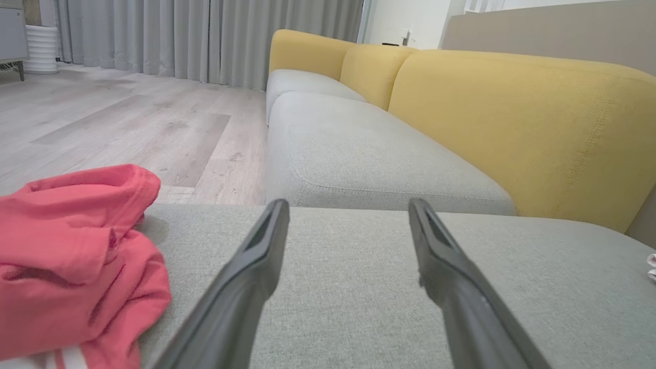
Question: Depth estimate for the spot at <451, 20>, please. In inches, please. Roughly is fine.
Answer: 66 inches

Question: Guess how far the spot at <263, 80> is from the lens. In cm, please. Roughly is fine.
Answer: 343 centimetres

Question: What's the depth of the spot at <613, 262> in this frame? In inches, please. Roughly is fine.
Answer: 15 inches

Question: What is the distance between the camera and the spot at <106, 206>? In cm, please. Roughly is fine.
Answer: 27 centimetres

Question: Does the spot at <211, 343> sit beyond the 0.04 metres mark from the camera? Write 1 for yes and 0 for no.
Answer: 1

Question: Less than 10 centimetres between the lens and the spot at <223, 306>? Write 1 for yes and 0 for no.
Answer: 1

